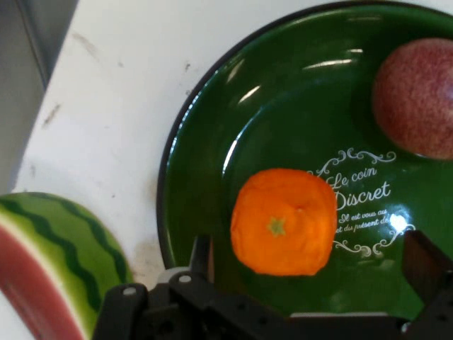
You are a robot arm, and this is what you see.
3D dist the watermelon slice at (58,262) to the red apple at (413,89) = 0.201 m
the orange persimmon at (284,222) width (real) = 0.054 m
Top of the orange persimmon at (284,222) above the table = 0.050 m
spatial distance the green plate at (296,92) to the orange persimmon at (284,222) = 0.092 m
